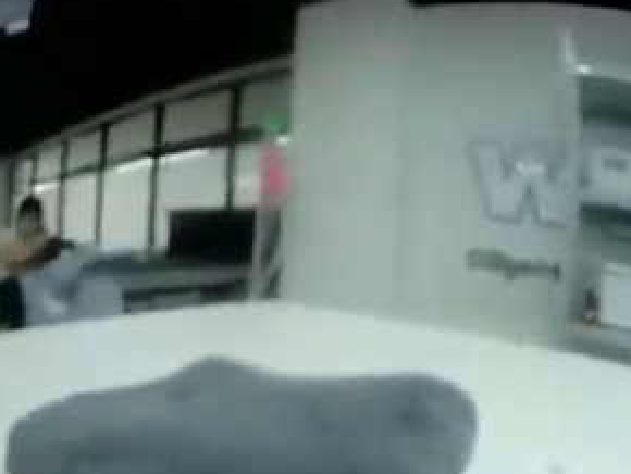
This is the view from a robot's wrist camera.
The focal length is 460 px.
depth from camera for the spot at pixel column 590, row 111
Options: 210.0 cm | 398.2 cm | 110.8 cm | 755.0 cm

210.0 cm

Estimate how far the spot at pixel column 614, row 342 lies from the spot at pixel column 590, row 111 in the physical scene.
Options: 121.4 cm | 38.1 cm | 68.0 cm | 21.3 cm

121.4 cm

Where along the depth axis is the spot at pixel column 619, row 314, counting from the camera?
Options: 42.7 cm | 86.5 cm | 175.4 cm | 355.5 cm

175.4 cm

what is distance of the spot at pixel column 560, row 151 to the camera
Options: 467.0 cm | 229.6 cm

229.6 cm

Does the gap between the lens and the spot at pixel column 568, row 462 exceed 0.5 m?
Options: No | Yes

No

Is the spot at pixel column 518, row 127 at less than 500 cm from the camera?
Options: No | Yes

Yes

